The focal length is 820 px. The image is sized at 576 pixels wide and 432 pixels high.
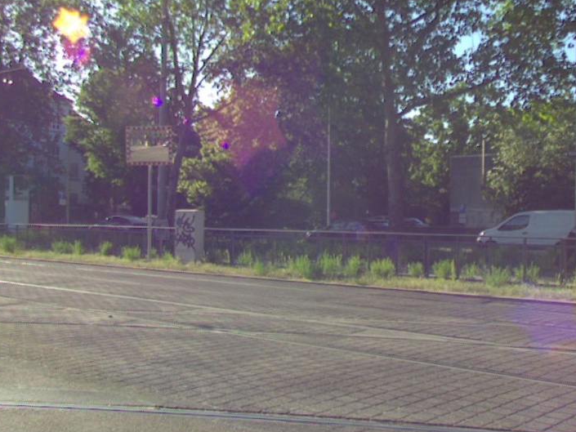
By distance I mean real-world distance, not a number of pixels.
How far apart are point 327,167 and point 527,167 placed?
15.5 meters

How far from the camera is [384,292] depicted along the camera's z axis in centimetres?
1466

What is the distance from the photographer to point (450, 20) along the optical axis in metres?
30.5

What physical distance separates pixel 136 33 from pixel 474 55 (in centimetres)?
1973

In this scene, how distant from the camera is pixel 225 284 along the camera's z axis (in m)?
17.0

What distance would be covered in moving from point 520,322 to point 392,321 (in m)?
1.65

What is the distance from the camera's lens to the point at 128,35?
37365mm

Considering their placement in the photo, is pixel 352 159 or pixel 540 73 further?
pixel 352 159

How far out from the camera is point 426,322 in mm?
10861

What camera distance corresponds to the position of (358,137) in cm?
6140

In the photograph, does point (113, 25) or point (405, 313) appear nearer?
point (405, 313)

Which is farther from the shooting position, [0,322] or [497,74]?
[497,74]

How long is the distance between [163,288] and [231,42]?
22.2 metres

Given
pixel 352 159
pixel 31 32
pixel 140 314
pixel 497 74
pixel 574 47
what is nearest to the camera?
pixel 140 314

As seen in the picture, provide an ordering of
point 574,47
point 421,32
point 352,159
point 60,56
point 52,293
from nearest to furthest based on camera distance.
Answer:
point 52,293
point 574,47
point 421,32
point 60,56
point 352,159

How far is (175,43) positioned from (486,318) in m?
31.4

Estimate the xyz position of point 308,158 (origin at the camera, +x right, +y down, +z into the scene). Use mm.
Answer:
(1522, -4155, 59819)

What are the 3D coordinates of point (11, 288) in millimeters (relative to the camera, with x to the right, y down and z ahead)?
(-5411, 1377, 16040)

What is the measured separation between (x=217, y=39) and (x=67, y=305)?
25.1 metres

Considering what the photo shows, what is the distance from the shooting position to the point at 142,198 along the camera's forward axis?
74.8m

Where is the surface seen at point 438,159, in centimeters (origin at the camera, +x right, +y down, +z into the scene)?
(1399, -507, 7544)

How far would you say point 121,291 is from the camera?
598 inches

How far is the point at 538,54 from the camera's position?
2916 centimetres
